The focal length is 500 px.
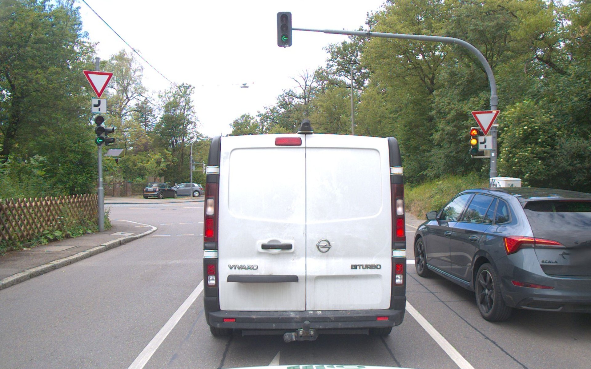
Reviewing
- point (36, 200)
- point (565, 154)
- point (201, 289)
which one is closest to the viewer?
point (201, 289)

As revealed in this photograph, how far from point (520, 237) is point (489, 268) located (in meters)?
0.64

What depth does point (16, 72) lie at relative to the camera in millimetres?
13371

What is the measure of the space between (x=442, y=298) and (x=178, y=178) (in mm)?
62101

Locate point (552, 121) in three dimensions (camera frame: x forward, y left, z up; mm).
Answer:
(18989, -9612, 2177)

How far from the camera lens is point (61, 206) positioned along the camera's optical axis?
42.5ft

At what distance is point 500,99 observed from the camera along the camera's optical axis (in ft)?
69.0

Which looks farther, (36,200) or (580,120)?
(580,120)

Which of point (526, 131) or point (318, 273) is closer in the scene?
point (318, 273)

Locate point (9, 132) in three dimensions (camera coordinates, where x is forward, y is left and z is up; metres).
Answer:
(14.98, 8.77, 1.41)

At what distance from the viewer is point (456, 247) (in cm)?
678

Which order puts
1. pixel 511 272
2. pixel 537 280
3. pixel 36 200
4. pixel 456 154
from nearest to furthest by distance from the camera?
pixel 537 280
pixel 511 272
pixel 36 200
pixel 456 154

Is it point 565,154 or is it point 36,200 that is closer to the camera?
point 36,200

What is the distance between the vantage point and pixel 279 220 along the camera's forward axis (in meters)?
4.27

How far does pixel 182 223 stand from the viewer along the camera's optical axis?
61.9 feet

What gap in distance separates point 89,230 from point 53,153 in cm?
295

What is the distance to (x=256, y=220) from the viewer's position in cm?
423

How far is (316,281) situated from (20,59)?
13382 millimetres

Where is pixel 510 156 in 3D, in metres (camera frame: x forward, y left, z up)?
(19.11, -8.07, 0.90)

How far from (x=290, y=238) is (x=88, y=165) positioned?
12.6 metres

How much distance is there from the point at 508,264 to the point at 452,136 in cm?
1932

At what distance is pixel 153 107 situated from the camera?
2618 inches

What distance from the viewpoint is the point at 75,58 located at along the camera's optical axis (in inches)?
630
